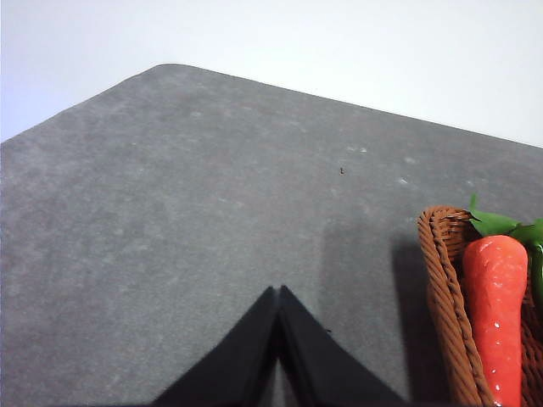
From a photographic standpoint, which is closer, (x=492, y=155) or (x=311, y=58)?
(x=492, y=155)

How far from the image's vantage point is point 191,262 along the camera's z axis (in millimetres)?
299

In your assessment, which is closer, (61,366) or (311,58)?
(61,366)

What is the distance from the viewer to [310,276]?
1.024 ft

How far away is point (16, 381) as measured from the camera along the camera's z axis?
0.658ft

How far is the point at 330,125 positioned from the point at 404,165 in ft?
0.455

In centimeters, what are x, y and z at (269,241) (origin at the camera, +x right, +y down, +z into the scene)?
(-1.2, 3.4, 33.9)

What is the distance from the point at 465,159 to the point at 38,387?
588 millimetres

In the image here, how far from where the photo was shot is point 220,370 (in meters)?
0.078

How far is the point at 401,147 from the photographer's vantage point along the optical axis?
0.589 meters

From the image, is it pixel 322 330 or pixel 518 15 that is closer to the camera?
pixel 322 330

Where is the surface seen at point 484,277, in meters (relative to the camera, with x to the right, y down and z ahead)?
(0.135, 0.050, 0.260)

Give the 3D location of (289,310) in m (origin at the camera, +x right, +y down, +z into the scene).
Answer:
(0.002, 0.030, 0.107)

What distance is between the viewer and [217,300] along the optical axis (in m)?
0.273

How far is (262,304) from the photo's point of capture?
112 millimetres

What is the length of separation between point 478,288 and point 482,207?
24.5 cm

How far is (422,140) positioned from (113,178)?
47.8cm

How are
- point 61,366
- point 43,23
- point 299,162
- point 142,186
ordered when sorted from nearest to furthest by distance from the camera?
point 61,366 < point 142,186 < point 299,162 < point 43,23

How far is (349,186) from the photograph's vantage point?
0.452 m

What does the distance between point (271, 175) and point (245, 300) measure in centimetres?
19.1

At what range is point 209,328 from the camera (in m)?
0.253

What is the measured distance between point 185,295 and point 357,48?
22.05 inches

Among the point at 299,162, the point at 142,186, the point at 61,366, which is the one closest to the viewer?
the point at 61,366
